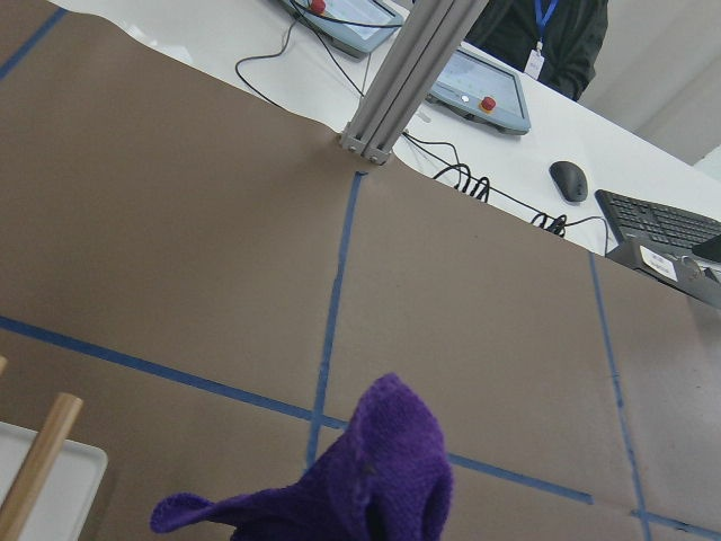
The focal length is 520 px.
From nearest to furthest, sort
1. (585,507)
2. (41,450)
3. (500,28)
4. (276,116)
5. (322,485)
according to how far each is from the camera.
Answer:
(322,485)
(41,450)
(585,507)
(276,116)
(500,28)

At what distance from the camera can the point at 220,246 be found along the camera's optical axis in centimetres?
54.4

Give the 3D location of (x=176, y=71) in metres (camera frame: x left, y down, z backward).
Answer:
(0.231, -0.252, -0.654)

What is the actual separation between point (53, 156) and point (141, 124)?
103 millimetres

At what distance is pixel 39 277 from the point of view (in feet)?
1.467

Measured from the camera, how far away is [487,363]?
2.012 feet

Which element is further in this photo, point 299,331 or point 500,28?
point 500,28

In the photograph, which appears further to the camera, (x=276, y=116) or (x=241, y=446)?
(x=276, y=116)

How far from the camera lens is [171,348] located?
0.463m

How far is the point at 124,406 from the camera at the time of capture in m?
0.421

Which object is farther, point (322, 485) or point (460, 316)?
point (460, 316)

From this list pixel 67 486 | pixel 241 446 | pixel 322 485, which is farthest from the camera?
pixel 241 446

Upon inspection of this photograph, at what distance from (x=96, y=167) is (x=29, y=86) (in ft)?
0.399

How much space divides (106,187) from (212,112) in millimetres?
179

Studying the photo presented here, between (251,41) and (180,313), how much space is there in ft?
2.076

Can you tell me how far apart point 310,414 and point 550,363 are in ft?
1.097

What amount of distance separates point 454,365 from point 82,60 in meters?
0.549

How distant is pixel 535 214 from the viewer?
3.287 feet

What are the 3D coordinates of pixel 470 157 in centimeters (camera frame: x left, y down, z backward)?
(-21.5, -22.9, -103.1)

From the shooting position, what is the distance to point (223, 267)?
0.531 m

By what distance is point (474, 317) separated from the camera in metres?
0.646

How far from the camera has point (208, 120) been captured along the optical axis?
24.96 inches

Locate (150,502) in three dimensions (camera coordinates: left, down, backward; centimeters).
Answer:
(15.9, 17.2, -39.4)
